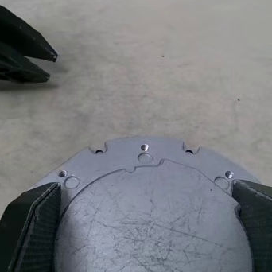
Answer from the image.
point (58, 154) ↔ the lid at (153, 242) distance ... 8.3 centimeters
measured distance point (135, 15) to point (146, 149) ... 18.3 centimeters
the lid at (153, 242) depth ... 9.0 centimeters
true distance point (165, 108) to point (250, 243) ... 10.5 centimeters
